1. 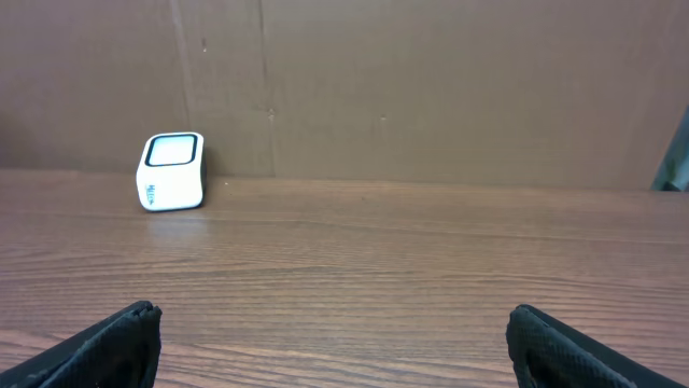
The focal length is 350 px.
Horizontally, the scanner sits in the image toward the left.
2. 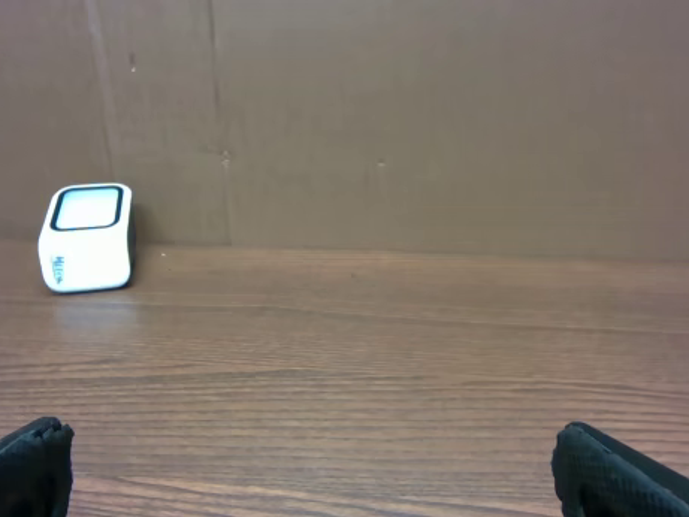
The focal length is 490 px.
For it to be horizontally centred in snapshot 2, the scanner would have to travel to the right.
